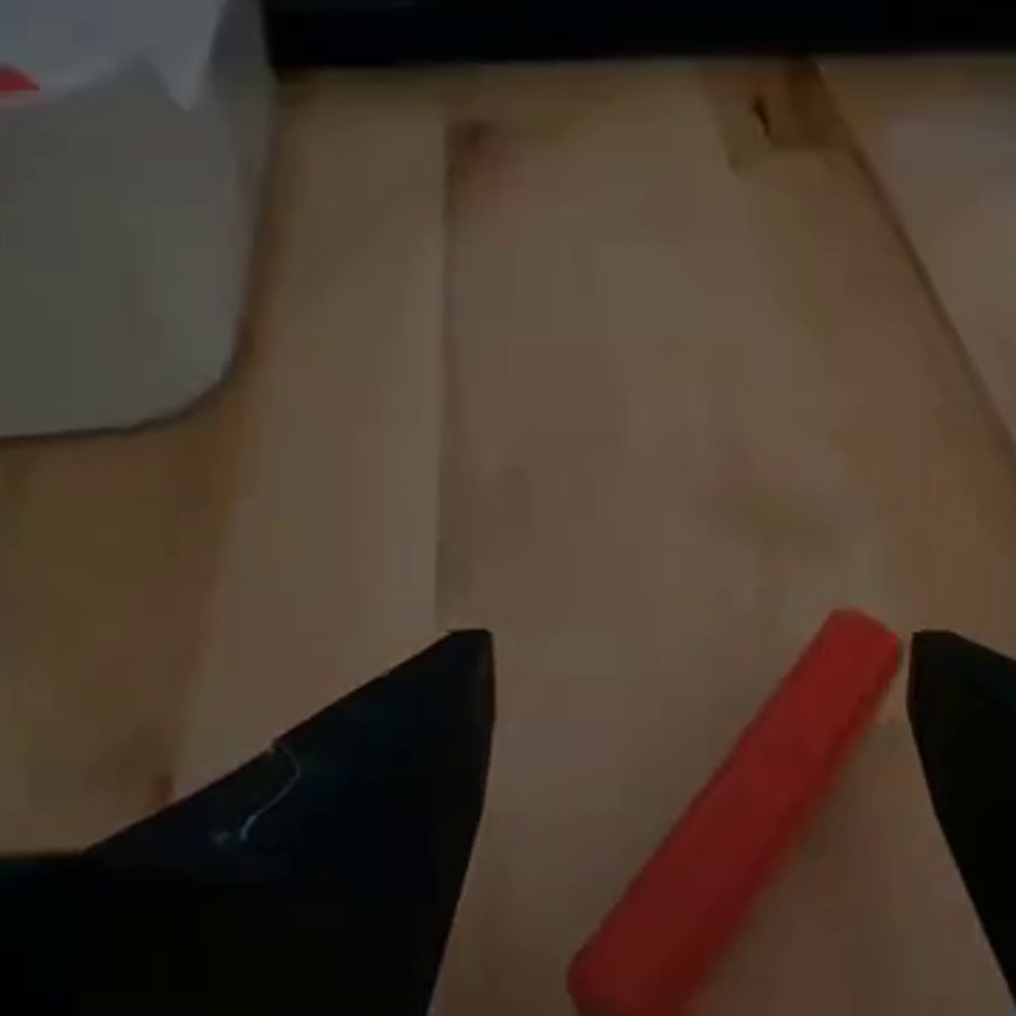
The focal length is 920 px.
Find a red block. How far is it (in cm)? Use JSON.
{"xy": [743, 814], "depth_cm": 14.1}
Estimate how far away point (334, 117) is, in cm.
30.9
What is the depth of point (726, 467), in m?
0.213
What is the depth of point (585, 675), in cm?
17.8
